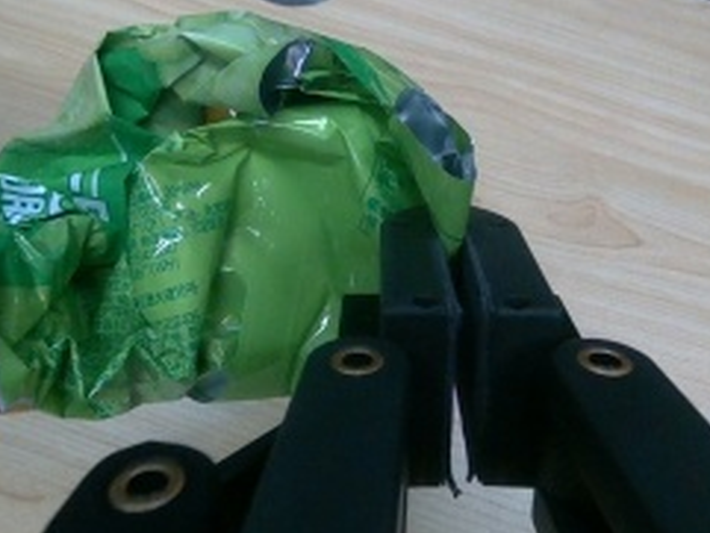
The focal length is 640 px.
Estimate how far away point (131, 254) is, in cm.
9.8
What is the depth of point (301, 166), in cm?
10.6
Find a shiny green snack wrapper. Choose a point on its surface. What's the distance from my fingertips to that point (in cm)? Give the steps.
Where the fingertips would meet: pixel (429, 281), depth ≈ 11.2 cm
Shiny green snack wrapper: pixel (139, 275), depth ≈ 9.6 cm
Forward = object depth − fingertip depth = 9.6 − 11.2 = -1.6 cm
Right of the fingertips ≈ -4.5 cm
Down from the fingertips ≈ -0.2 cm
Total distance = √(forward² + right² + down²) = √((-1.6)² + (-4.5)² + (-0.2)²) = 4.8 cm
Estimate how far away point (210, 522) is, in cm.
5.5
